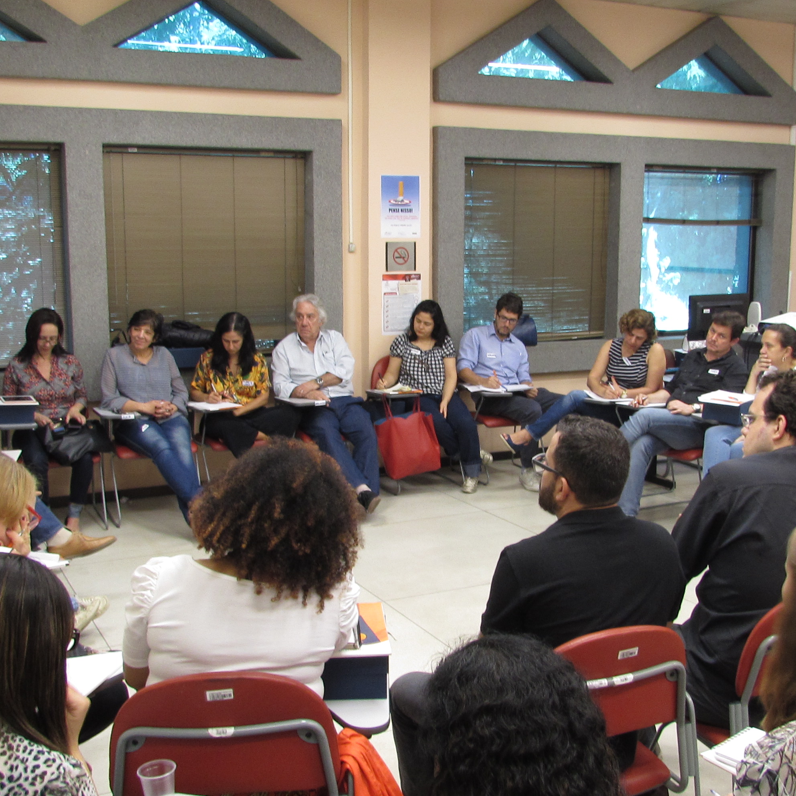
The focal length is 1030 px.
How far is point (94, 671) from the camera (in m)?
2.492
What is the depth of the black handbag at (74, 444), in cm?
559.8
